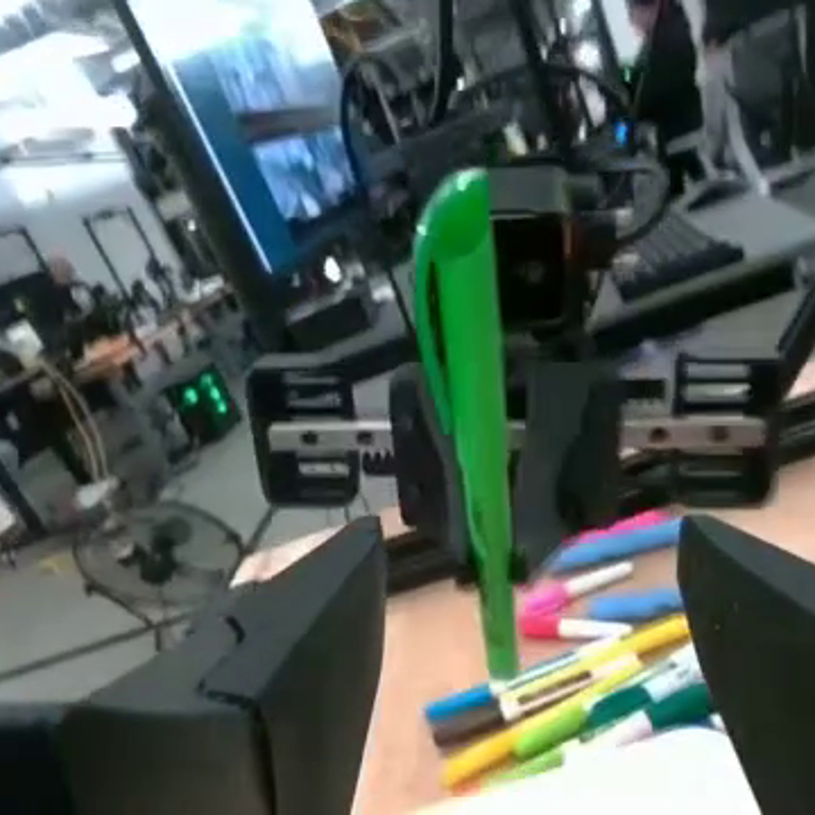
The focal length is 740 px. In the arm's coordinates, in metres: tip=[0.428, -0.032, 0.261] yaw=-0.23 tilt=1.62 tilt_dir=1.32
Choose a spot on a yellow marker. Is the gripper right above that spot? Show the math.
Yellow marker: at (490, 750)
Where the gripper would land: below the picture
Offset right in the picture: about -0.090 m
Offset up in the picture: about 0.254 m
Picture right, in the arm's axes = (cos(yaw), sin(yaw)) = (cos(-0.23), sin(-0.23)) = (0.974, -0.228)
Picture up, in the arm's axes = (-sin(yaw), cos(yaw)) = (0.228, 0.974)
Move = offset right * picture right + offset up * picture up = -0.090 * (0.974, -0.228) + 0.254 * (0.228, 0.974) = (-0.030, 0.268) m
Goal = tip + move = (0.428, -0.032) + (-0.030, 0.268) = (0.398, 0.236) m
Length of the move = sqrt((-0.030)^2 + 0.268^2) = 0.270 m
Lined up (within 0.02 m)? 0.270 >= 0.02, so no
